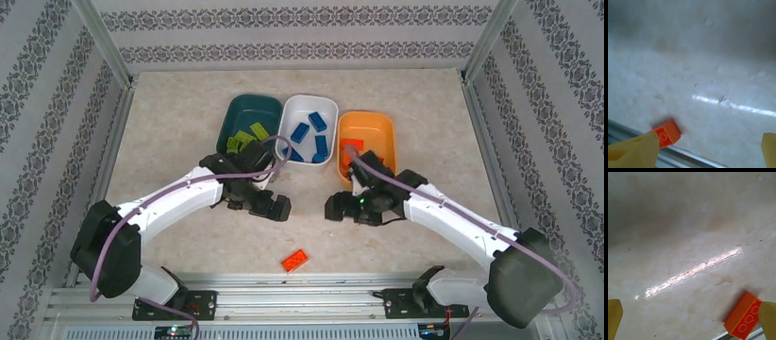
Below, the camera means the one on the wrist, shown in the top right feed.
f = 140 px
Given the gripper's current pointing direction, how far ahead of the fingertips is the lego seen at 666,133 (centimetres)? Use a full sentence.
In the gripper's forward direction, the gap from the tips to the lego seen at 666,133 measures 9.0 cm.
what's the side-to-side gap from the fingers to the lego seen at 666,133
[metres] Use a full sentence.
The lateral shift required before the jaws line up with the lego seen at 666,133 is 0.064 m to the left.
